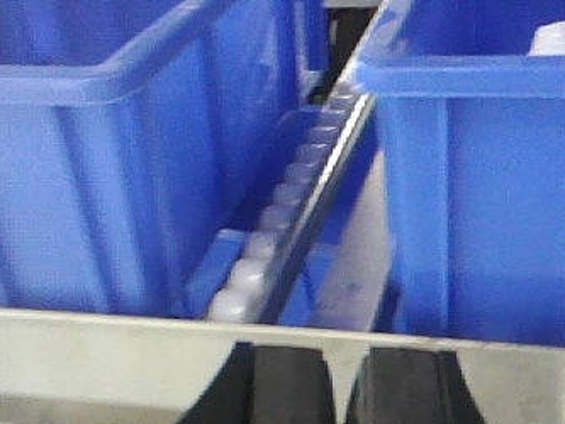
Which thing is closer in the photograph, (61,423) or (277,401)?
(277,401)

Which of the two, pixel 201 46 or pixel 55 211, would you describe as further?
pixel 201 46

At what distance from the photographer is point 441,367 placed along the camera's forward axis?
113 millimetres

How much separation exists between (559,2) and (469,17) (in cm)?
13.0

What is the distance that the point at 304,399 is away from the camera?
0.105 m

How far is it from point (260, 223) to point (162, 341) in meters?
0.172

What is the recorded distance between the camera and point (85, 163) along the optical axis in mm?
469

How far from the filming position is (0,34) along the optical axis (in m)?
0.798

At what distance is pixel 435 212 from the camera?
43.2cm

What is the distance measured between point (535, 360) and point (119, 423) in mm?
269

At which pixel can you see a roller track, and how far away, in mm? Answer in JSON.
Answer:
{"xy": [277, 216], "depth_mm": 655}

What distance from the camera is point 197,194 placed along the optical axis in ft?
1.891

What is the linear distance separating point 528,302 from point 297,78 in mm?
465

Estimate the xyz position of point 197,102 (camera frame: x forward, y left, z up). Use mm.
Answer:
(551, 55, 72)

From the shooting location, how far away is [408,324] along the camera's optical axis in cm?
46.5

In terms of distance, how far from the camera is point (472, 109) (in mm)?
398

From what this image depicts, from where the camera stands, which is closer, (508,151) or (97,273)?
(508,151)

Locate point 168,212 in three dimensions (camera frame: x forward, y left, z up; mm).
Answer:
(525, 71, -1)
